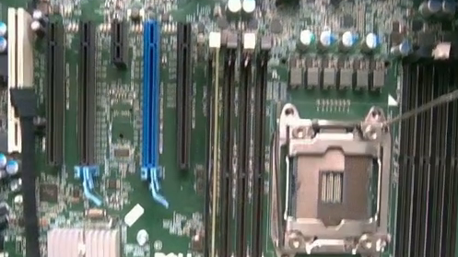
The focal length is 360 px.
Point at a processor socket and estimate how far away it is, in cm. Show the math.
Pixel: (331, 165)
Endpoints: (330, 253), (332, 120)
Size in pixels = √((332 - 330)² + (253 - 120)²) = 133 px
True size ≈ 8.5 cm
Distance from the camera = focal length × true size / size in pixels = 360 × 8.5 / 133 = 23.0 cm
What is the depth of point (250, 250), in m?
0.234
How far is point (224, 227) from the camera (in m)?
0.234
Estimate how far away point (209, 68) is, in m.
0.229
